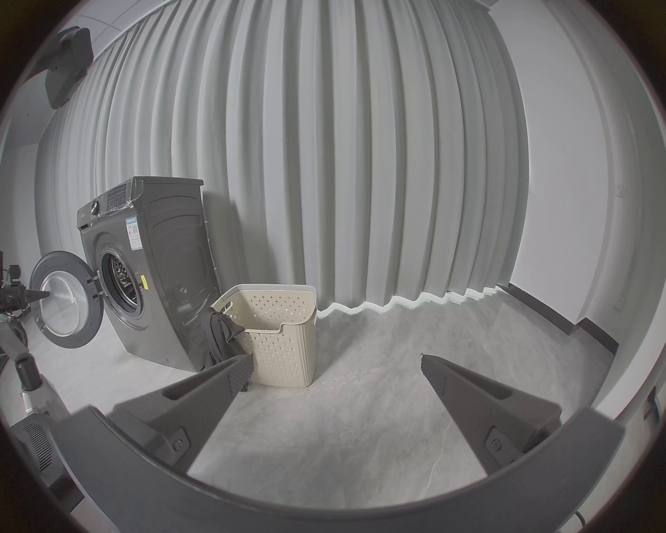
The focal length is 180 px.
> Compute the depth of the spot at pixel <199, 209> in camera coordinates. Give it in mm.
Approximately 732 millimetres.
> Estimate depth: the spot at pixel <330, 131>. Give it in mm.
Estimated at 835 millimetres.
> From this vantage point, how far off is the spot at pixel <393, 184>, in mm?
Somewhere near 913 millimetres.
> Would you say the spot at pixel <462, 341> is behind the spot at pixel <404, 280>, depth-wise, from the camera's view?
no
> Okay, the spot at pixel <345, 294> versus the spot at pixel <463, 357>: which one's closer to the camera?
The spot at pixel <463, 357>.
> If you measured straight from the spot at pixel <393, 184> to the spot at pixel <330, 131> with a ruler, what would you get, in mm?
About 450 millimetres apart.
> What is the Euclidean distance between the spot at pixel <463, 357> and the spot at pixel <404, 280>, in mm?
Approximately 601 millimetres.
